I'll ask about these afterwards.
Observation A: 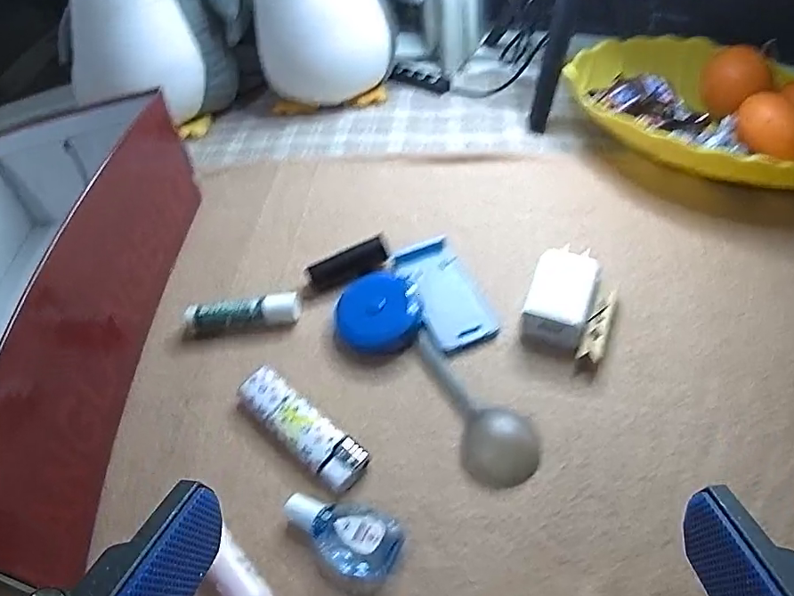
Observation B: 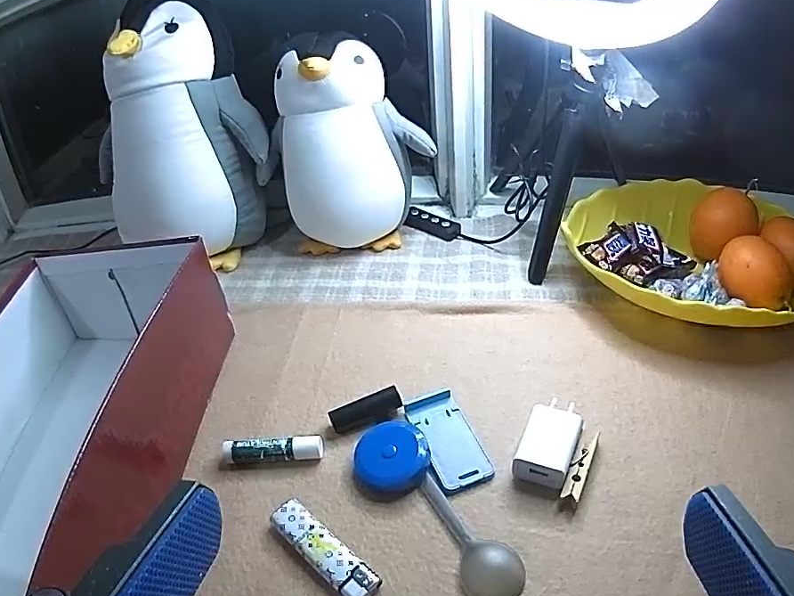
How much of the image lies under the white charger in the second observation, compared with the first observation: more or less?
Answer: less
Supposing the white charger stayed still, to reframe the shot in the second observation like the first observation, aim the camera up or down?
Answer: down
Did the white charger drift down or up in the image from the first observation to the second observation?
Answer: down
